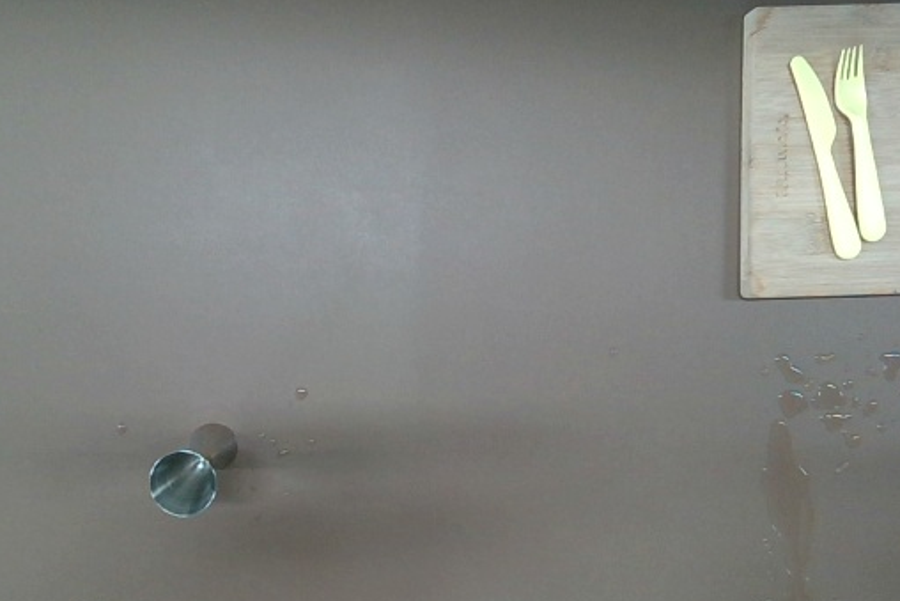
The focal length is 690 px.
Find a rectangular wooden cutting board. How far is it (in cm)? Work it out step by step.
Position in the image: (833, 275)
Edge pixels: (829, 6), (829, 296)
Apparent size = 296 − 6 = 290 px
True size ≈ 23.3 cm
Distance from the camera = focal length × true size / apparent size = 690 × 23.3 / 290 = 55.4 cm
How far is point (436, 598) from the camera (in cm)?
61.3
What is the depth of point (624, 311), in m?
0.588
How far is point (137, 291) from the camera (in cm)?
57.1
